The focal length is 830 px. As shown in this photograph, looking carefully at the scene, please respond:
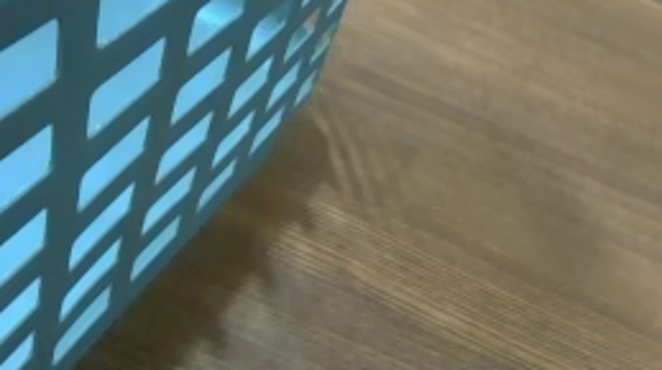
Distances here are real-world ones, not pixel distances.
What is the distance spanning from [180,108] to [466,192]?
0.202 metres

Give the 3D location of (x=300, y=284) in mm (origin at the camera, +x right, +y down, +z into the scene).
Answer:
(-11, 41, 339)

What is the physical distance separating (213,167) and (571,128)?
251mm

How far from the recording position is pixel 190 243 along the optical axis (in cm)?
34.5

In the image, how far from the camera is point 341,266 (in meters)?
0.350

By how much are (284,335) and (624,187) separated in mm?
214

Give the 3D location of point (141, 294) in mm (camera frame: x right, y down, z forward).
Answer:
(-69, 42, 320)

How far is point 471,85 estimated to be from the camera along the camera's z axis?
0.467 metres

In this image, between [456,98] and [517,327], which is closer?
[517,327]

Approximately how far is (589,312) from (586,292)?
1.2 centimetres

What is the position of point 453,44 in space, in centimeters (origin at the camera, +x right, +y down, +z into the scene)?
(7.4, -8.2, 49.2)

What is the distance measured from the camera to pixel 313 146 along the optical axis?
40.1 cm

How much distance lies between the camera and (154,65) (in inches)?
8.16

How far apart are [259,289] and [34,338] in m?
0.130

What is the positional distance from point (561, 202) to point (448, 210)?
0.065m

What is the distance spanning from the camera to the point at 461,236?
378 millimetres

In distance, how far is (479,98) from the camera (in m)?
0.459

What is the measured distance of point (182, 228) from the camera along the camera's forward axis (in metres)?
0.294

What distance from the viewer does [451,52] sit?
1.598ft
